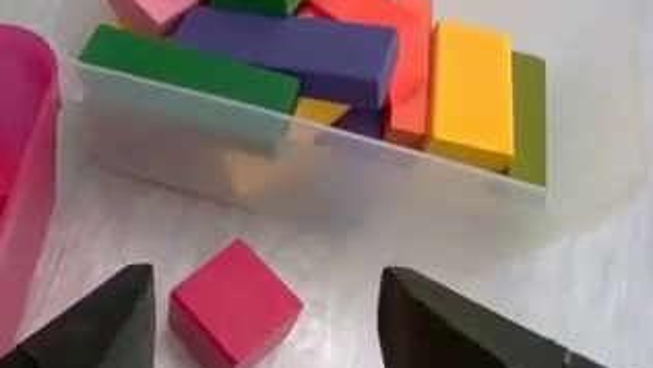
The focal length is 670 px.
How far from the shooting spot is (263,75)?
0.725ft

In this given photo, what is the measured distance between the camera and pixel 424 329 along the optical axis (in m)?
0.09

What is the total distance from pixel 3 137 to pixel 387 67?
0.13 metres

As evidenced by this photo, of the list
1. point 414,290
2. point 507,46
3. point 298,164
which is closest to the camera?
point 414,290

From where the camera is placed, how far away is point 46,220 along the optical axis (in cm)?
22.4

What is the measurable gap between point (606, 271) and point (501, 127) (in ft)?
0.23

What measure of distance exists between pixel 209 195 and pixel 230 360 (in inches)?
2.84

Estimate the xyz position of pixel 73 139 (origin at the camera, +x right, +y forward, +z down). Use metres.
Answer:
(-0.100, 0.257, -0.018)

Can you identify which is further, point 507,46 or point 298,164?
point 507,46

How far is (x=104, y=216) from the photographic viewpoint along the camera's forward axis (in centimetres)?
24.3

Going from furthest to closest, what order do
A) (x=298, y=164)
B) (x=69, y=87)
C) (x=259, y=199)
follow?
(x=259, y=199) > (x=298, y=164) > (x=69, y=87)

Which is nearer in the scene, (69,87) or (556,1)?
(69,87)

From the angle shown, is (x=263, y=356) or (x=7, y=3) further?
(x=7, y=3)

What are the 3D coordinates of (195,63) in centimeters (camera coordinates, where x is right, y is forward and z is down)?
(-4.3, 22.1, -4.0)

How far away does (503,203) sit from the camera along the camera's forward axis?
0.726 ft

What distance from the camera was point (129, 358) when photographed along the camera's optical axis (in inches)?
3.18

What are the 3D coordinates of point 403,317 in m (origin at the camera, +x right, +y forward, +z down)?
(0.011, 0.100, 0.019)

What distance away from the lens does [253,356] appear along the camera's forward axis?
0.686ft

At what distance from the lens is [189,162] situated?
0.23m

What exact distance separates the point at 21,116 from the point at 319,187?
104 mm

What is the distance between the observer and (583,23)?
293 mm

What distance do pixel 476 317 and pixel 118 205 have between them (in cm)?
18.3
